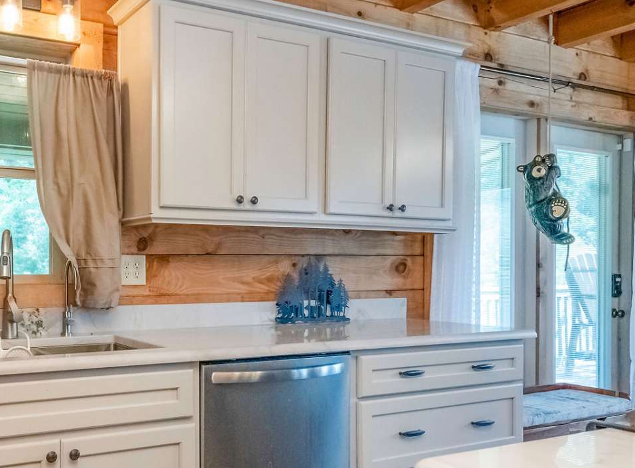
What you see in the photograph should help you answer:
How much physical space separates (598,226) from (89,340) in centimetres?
339

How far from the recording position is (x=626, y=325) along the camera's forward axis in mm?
4649

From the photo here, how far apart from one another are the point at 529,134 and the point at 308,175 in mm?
1857

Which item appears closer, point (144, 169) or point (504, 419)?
point (144, 169)

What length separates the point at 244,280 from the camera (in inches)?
121

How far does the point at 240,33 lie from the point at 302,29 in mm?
302

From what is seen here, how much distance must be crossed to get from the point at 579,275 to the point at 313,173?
7.67 ft

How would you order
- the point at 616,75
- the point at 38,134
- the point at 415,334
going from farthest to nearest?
the point at 616,75
the point at 415,334
the point at 38,134

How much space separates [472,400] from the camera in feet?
9.63

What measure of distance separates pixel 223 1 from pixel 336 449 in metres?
1.70

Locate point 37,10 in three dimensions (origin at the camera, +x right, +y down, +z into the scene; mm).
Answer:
(-1054, -842, 2551)

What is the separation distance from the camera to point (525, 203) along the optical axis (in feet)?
13.8

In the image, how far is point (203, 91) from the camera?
8.52 feet

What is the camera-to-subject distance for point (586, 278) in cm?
458

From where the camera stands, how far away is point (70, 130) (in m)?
2.49

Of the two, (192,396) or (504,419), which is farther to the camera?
(504,419)

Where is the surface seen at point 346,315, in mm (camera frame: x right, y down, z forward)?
(126, 387, 3336)

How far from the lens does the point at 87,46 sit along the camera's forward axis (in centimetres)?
269

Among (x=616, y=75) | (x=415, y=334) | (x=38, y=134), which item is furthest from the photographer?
(x=616, y=75)

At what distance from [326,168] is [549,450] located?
1975mm

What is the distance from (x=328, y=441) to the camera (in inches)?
98.4

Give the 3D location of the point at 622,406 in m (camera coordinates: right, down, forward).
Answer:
(1.74, 1.02, 4.40)
